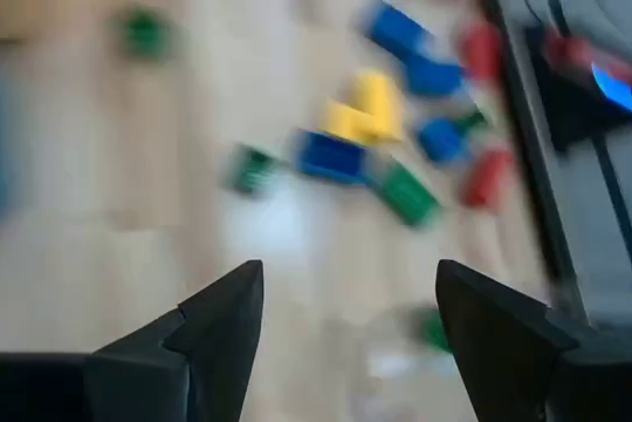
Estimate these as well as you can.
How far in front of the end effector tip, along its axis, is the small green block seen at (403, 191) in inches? 9.3 inches.
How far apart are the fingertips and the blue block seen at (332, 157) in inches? 9.1 inches.
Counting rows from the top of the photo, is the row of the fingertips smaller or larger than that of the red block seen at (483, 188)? Larger.
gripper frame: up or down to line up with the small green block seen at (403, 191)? Down.
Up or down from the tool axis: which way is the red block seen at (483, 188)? Down.
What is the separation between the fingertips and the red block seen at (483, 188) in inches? 12.1 inches.
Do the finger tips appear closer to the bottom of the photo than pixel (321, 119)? Yes.
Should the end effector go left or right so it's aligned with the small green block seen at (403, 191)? Right.
